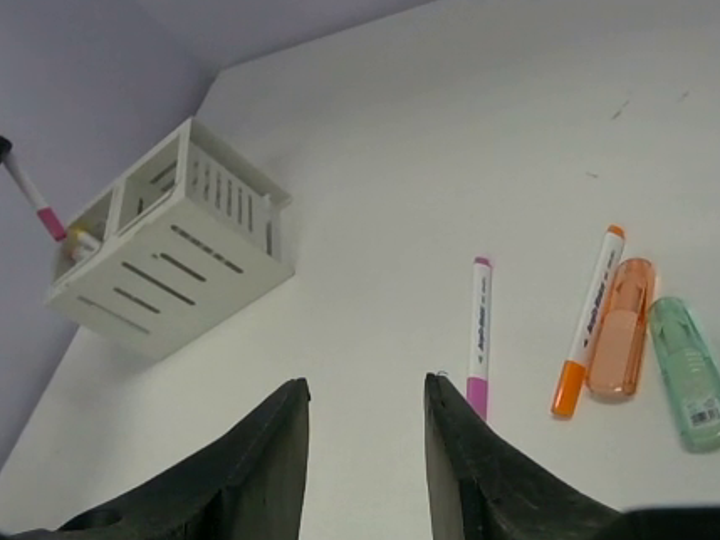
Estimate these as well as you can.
Relative to the magenta-ended pen near column 477, row 374, does the gripper go away from or toward it when sliding slightly left in the camera's view?
away from
Does the white organiser box near column 187, row 225 appear somewhere other than left of the photo's centre?
no
Is more or less of the orange-ended pen near column 574, row 368 found on the photo's left half than on its right half?
less
